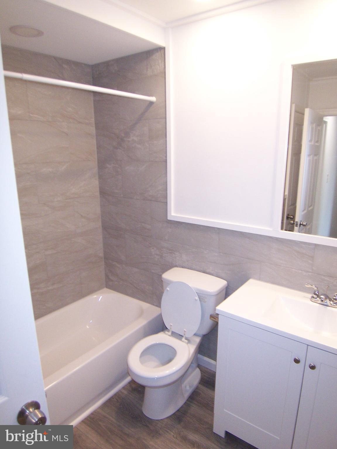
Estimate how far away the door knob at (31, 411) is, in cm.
85.5
